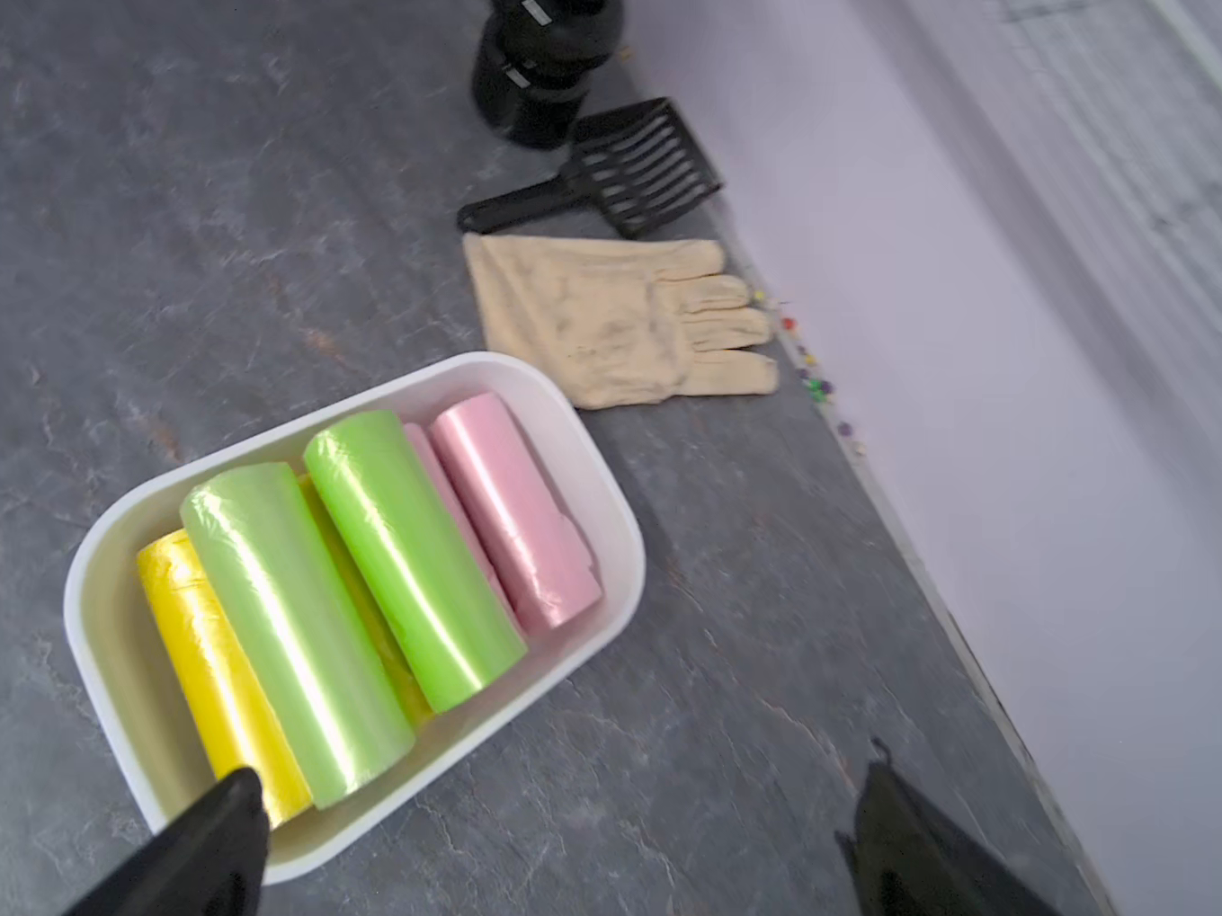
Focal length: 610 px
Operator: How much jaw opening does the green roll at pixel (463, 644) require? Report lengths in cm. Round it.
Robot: 5 centimetres.
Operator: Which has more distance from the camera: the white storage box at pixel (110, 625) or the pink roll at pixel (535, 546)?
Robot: The pink roll.
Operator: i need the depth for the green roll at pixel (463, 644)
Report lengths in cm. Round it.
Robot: 26 centimetres.
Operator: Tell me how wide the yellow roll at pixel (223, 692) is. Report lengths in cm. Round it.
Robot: 3 centimetres.
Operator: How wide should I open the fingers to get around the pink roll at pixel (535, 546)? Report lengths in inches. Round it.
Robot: 2 inches.
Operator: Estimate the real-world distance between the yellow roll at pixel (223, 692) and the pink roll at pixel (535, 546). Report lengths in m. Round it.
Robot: 0.16 metres.
